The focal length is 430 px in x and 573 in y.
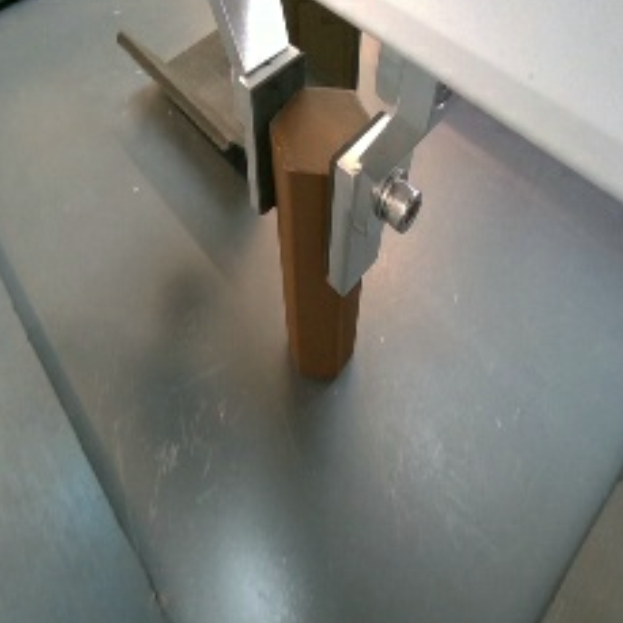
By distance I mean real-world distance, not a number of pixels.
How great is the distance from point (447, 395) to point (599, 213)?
13.0 cm

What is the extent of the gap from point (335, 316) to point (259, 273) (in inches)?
2.77

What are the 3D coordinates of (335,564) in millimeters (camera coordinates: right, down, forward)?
(10, 76, 169)

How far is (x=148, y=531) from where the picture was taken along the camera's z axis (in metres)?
0.17

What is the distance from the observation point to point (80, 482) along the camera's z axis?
16.6cm

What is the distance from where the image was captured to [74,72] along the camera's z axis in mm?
313

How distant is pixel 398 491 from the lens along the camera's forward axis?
7.13 inches

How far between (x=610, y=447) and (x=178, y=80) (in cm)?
26.0

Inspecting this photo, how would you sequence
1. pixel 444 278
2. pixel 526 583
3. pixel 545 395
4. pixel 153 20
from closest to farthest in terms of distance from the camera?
pixel 526 583 → pixel 545 395 → pixel 444 278 → pixel 153 20

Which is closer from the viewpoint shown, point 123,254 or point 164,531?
point 164,531

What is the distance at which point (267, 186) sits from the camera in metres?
0.15

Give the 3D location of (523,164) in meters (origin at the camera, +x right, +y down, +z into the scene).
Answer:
(0.128, -0.067, 0.261)

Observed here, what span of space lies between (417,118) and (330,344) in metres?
0.10

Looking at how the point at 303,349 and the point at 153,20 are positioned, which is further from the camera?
the point at 153,20

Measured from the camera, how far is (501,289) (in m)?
0.22

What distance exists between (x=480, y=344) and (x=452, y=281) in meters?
0.03

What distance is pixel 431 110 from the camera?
97mm

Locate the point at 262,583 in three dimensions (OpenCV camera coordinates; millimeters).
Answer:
(-19, 80, 166)

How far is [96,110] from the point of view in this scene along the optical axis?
0.961 feet

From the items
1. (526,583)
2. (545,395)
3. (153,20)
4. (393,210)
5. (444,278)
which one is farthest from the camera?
(153,20)

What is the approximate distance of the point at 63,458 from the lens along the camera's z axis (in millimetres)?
169

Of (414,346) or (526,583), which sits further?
(414,346)

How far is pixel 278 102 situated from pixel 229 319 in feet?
0.34
